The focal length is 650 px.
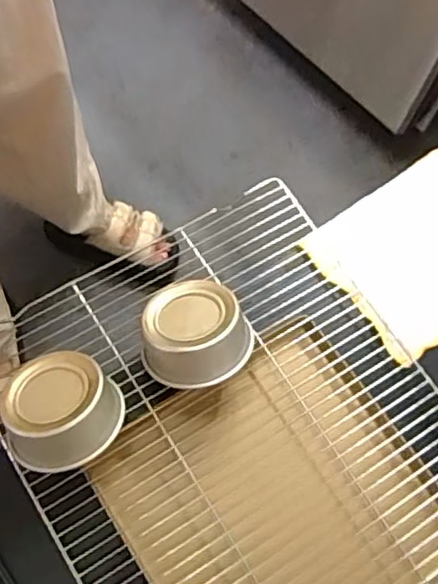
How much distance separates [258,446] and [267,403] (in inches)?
1.80

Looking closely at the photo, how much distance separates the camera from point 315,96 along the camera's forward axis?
1427mm

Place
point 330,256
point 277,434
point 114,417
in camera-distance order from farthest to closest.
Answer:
point 330,256, point 277,434, point 114,417

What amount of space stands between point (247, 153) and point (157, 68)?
29.9 centimetres

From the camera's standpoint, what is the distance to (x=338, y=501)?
64.6 centimetres

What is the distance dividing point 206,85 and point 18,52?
0.760m

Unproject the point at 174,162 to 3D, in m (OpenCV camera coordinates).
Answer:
(-0.091, -0.259, 1.313)

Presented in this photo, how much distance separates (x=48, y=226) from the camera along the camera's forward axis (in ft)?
3.868

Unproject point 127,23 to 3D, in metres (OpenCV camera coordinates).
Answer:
(-0.209, -0.609, 1.490)

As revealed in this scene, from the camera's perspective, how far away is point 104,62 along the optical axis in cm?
143.3

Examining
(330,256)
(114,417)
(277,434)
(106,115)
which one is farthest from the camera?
(106,115)

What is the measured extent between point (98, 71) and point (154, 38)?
158 mm

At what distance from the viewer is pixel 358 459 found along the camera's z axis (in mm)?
663

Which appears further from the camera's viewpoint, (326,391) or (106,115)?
(106,115)

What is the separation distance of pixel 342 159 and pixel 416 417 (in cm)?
79.6

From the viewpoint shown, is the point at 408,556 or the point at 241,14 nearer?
the point at 408,556

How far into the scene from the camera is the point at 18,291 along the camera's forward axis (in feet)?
4.305

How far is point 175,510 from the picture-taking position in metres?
0.629

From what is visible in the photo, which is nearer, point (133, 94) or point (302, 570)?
point (302, 570)

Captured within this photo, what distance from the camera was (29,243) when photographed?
1.334 meters

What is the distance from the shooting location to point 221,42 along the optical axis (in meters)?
1.472

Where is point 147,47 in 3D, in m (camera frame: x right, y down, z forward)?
(-0.161, -0.546, 1.465)

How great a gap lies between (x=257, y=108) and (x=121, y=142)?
0.300m
